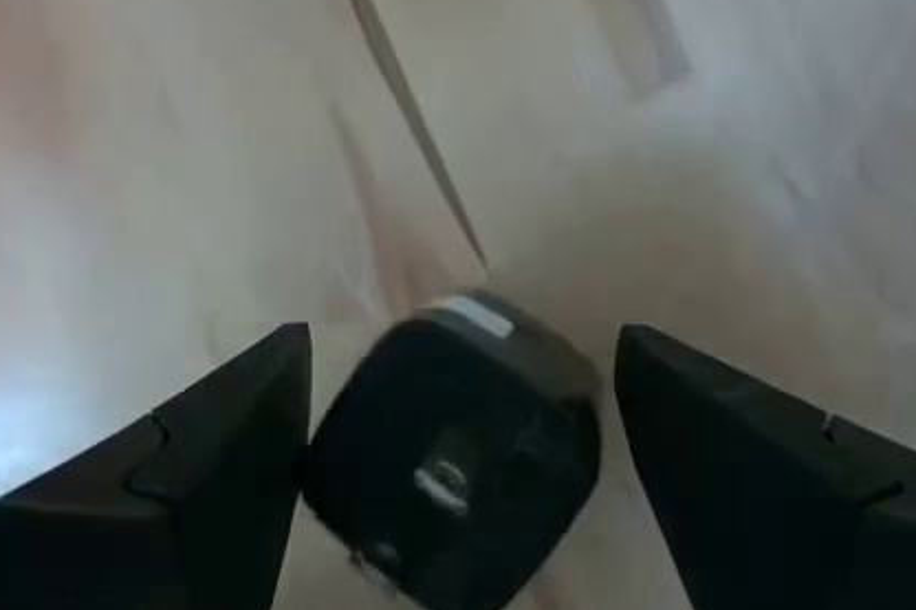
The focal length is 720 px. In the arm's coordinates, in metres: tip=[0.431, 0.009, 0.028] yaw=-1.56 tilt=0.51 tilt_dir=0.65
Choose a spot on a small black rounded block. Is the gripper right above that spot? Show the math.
Small black rounded block: at (452, 456)
Where the gripper would land: (468, 355)
Gap right in the image ~ 0.003 m
Gap up in the image ~ -0.009 m
Image right, in the arm's axes = (cos(yaw), sin(yaw)) = (cos(-1.56), sin(-1.56)) = (0.011, -1.000)
Image up, in the arm's axes = (-sin(yaw), cos(yaw)) = (1.000, 0.011)
Move = gap right * image right + gap up * image up = 0.003 * (0.011, -1.000) + (-0.009) * (1.000, 0.011) = (-0.009, -0.003) m
Goal = tip + move = (0.431, 0.009) + (-0.009, -0.003) = (0.422, 0.006) m
Distance to move = sqrt((-0.009)**2 + (-0.003)**2) = 0.009 m
Lined up (within 0.02 m)? 0.009 < 0.02, so yes
